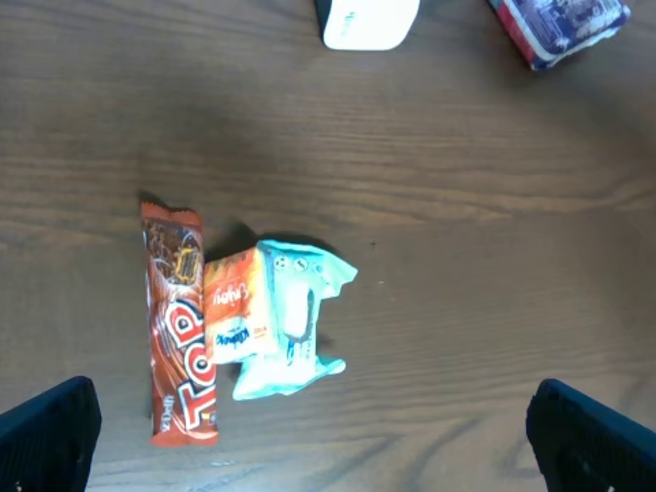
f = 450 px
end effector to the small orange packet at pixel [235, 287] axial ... 19.7 cm.
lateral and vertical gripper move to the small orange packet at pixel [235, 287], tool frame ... Left 5.3 cm and down 9.1 cm.
